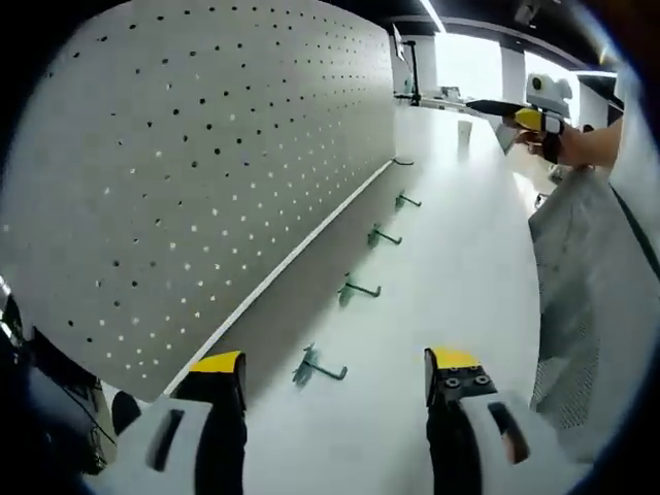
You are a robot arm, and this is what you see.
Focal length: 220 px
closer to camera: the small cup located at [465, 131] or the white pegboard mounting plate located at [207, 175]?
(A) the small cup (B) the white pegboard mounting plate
(B) the white pegboard mounting plate
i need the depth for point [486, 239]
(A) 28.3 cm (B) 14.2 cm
(A) 28.3 cm
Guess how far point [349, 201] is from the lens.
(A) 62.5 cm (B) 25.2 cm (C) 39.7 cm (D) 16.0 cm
(C) 39.7 cm
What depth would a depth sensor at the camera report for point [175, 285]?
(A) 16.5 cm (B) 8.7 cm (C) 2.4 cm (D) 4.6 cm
(A) 16.5 cm
